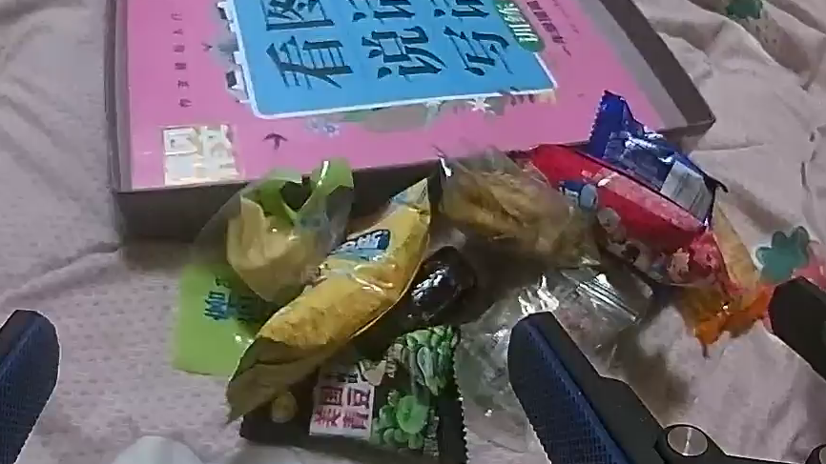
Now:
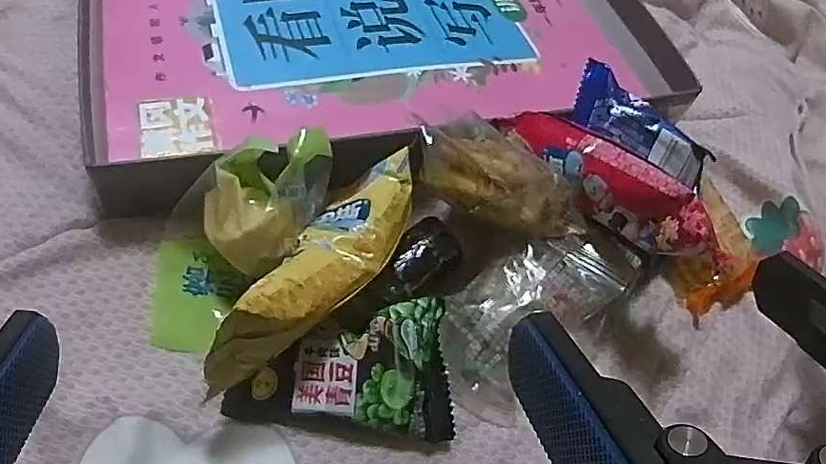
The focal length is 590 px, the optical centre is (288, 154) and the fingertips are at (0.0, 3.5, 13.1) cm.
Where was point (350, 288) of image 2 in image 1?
[370, 316]
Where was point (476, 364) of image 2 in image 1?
[490, 390]
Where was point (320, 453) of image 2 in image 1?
out of view
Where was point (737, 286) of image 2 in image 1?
[746, 315]
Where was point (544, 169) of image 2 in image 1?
[559, 201]
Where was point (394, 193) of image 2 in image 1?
[413, 224]
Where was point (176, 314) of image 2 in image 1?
[198, 338]
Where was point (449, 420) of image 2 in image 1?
[462, 445]
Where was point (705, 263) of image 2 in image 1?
[715, 293]
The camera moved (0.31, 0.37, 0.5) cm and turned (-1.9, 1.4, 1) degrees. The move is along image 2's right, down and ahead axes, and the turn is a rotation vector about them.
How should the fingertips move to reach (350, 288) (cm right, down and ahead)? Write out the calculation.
Match in image 1: (370, 316)
Lens distortion: small
Without the rotation = (370, 316) rotated by (1.9, -1.4, -1) degrees = (357, 293)
Disparity in x = 357 − 350 = 7 px, too small to triangulate
Depth ≈ 17.7 cm
Right of the camera = (x − centre x) × depth / focal length = (350 − 288) × 17.7 / 590 = 1.9 cm
Down from the camera = (y − centre y) × depth / focal length = (288 − 154) × 17.7 / 590 = 4.0 cm
Offset = (right, down, depth) − fingertips = (1.9, 4.0, 17.7) − (0.0, 3.5, 13.1) = (1.9, 0.5, 4.6) cm
Between the fingers? no
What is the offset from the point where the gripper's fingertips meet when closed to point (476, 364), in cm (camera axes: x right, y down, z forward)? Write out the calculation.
Match in image 1: (490, 390)
Lens distortion: too large to triangulate
Depth ≈ 17.9 cm
Right of the camera ≈ 6.2 cm
Down from the camera ≈ 6.9 cm
Offset = (right, down, depth) − fingertips = (6.2, 6.9, 17.9) − (0.0, 3.5, 13.1) = (6.2, 3.4, 4.8) cm
Between the fingers? no
